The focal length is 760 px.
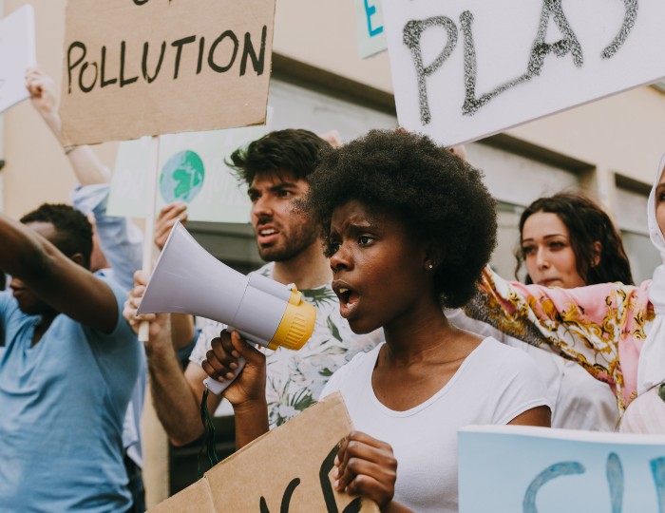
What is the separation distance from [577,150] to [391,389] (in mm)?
5496

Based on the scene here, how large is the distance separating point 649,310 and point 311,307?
67cm

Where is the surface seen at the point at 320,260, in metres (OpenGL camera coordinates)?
(-0.03, -0.01, -2.08)

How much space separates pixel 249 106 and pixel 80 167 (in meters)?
1.03

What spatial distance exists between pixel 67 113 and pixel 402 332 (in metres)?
1.13

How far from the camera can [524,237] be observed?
2488 mm

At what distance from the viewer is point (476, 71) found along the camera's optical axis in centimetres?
161

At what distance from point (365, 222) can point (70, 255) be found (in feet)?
4.47

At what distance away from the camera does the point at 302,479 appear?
3.89ft

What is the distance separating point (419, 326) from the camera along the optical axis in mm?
1444

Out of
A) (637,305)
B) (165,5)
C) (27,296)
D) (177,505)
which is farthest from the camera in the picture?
(27,296)

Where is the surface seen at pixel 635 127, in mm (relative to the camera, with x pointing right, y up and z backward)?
(2773, 1180, -6941)

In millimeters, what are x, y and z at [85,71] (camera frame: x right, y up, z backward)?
(-648, 486, -1992)

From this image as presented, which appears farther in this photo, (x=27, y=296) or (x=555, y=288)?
(x=27, y=296)

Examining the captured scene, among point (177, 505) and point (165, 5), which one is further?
point (165, 5)

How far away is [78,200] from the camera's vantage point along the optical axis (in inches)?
100

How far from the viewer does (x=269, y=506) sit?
1.21 metres

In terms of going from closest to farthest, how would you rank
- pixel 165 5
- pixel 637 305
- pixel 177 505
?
pixel 177 505, pixel 637 305, pixel 165 5

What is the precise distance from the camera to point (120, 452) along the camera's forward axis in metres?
2.19

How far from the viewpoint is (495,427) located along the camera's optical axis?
95 centimetres

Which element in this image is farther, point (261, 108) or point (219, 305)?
point (261, 108)

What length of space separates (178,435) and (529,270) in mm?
1223

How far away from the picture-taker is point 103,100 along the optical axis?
1938 mm
